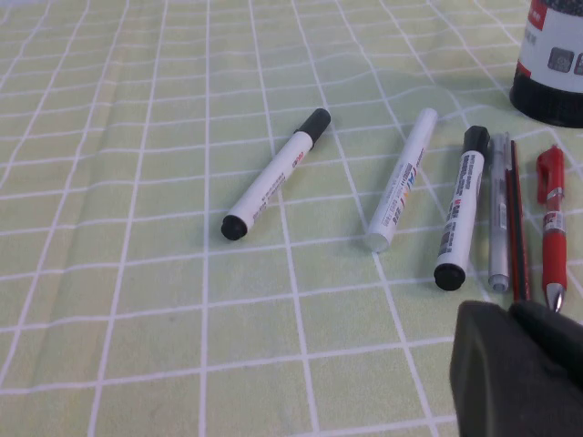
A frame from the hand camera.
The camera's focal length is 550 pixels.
Question: I'd like the distance from the camera to the spot at pixel (54, 318).
Answer: The spot at pixel (54, 318) appears at a camera distance of 0.295 metres.

Question: I'd like the distance from the camera to the spot at pixel (317, 104).
Answer: The spot at pixel (317, 104) appears at a camera distance of 0.451 metres.

Question: I'd like the distance from the camera to the spot at pixel (332, 178).
Answer: The spot at pixel (332, 178) appears at a camera distance of 0.372 metres.

